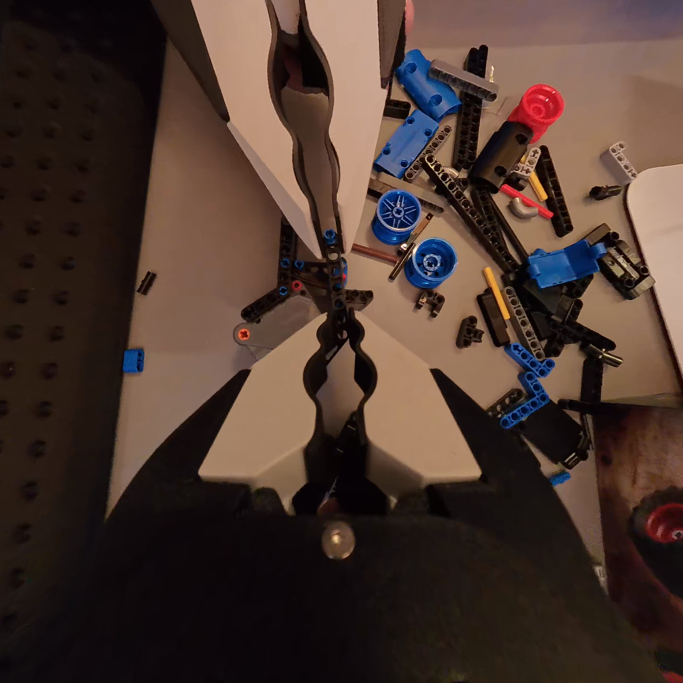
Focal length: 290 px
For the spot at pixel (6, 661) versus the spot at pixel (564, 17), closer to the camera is the spot at pixel (6, 661).
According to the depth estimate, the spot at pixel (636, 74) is 0.239 meters from the camera.
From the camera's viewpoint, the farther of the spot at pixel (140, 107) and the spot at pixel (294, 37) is the spot at pixel (140, 107).
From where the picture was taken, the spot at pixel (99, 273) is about 0.177 meters away.
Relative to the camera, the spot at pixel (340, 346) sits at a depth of 0.146 meters.
